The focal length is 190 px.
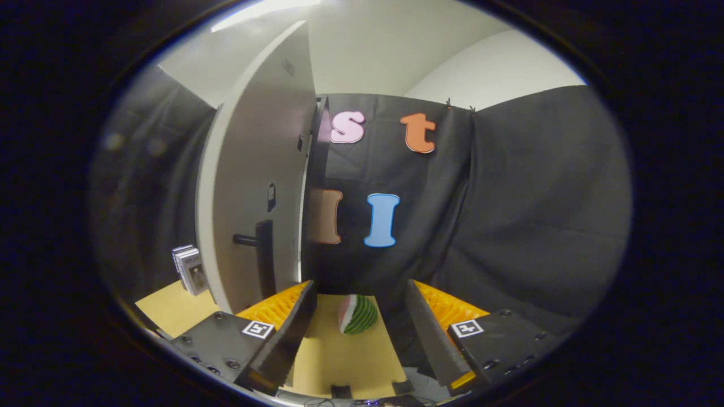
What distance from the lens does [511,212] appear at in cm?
54.9

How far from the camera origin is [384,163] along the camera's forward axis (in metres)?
0.871

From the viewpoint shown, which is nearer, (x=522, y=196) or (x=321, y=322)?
(x=522, y=196)

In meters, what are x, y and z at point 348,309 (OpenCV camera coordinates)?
(-0.077, 0.474, 0.672)

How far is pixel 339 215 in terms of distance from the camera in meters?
0.924

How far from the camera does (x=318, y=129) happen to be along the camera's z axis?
45.7 centimetres

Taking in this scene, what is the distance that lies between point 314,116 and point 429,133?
2.050 ft

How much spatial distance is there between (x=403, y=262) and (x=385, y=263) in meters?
0.093

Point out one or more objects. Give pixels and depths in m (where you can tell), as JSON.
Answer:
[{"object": "watermelon slice", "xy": [357, 314], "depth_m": 0.644}, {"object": "white shoe cabinet door", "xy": [254, 181]}, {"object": "tan tabletop", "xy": [340, 356]}]

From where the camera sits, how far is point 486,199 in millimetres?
682

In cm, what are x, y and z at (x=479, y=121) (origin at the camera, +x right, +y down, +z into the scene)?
(57.6, -52.5, 71.0)

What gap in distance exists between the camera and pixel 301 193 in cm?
45.5

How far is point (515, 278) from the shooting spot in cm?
47.6

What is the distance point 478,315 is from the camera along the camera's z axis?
80 millimetres

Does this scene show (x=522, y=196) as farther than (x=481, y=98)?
No

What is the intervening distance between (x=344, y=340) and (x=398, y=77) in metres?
2.393

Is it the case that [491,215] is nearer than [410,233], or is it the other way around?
[491,215]

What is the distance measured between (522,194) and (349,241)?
2.716 ft
